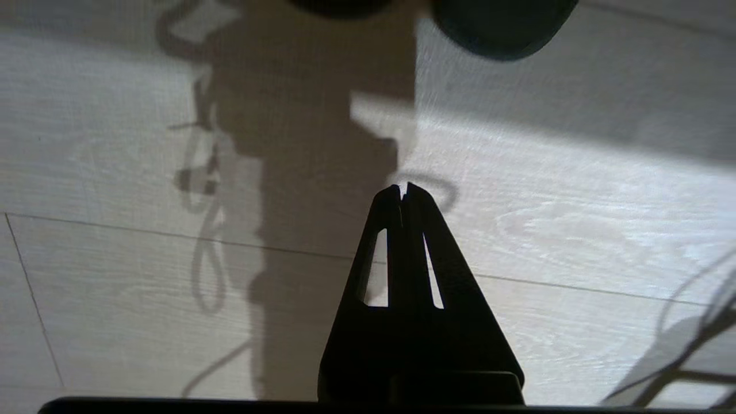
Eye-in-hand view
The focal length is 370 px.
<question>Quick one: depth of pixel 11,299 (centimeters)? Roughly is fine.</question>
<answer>29 centimeters</answer>
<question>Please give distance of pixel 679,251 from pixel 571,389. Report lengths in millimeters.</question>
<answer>178 millimeters</answer>
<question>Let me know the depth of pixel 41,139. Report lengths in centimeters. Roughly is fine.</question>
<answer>23 centimeters</answer>
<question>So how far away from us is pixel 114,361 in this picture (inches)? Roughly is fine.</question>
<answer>13 inches</answer>
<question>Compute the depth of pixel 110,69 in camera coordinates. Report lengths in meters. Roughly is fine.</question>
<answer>0.21 meters</answer>
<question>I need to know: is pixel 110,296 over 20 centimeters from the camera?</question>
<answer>yes</answer>
